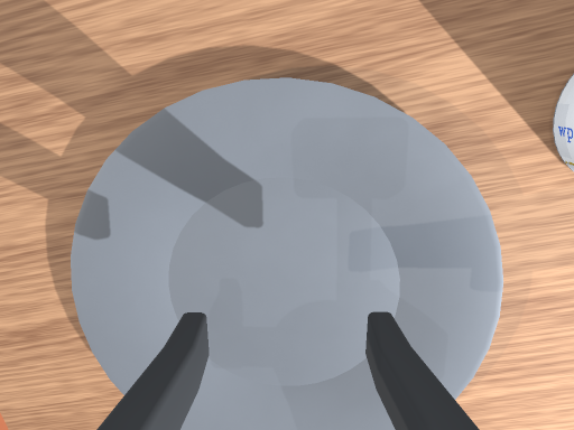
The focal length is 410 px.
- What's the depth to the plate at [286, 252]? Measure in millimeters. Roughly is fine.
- 219 millimeters
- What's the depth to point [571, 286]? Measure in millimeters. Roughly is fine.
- 219 millimeters
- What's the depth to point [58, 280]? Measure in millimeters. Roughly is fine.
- 237 millimeters
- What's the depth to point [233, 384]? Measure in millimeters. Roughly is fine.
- 245 millimeters
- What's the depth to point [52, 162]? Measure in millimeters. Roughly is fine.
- 216 millimeters
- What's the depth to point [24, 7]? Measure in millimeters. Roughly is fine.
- 193 millimeters
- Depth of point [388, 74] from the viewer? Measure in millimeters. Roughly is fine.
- 193 millimeters
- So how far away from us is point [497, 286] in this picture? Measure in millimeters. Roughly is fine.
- 203 millimeters
